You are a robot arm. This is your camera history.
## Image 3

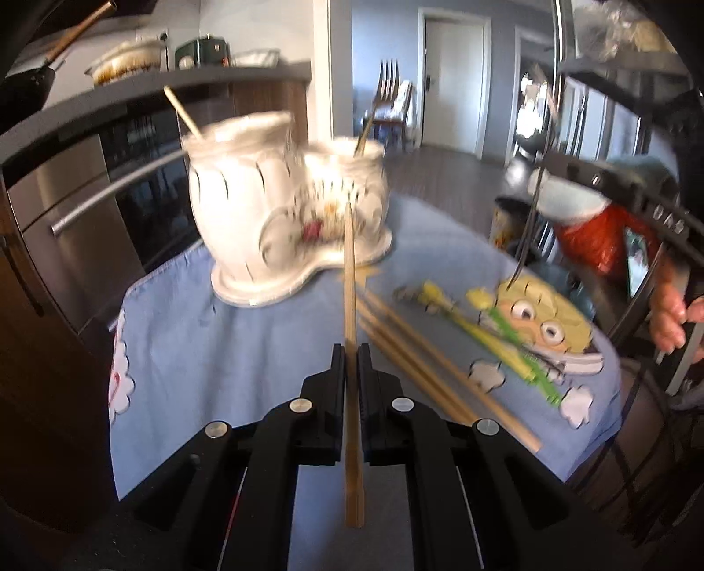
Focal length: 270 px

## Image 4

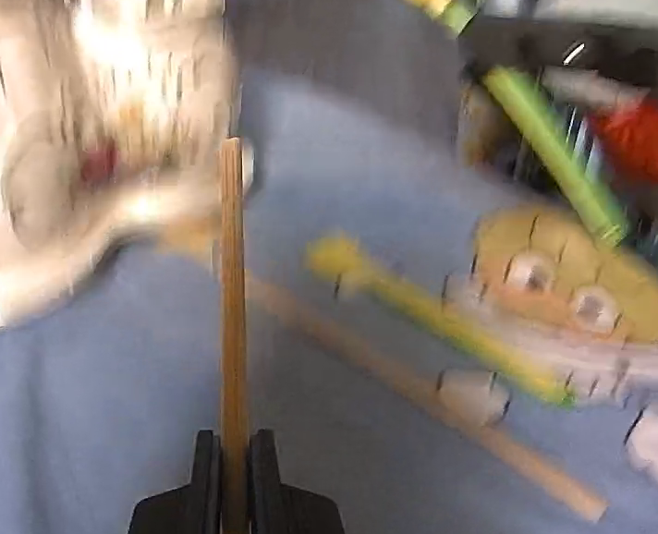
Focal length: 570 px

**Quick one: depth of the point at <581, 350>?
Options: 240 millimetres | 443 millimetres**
240 millimetres

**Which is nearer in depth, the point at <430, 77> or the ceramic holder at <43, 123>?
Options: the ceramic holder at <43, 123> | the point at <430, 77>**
the ceramic holder at <43, 123>

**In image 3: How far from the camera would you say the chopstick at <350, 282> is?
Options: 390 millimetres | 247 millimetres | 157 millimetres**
157 millimetres

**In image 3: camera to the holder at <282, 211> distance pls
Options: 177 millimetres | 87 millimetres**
177 millimetres

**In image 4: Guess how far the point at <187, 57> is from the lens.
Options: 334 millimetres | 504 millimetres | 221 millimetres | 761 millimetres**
221 millimetres

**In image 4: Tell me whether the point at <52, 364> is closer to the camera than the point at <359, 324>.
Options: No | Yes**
Yes

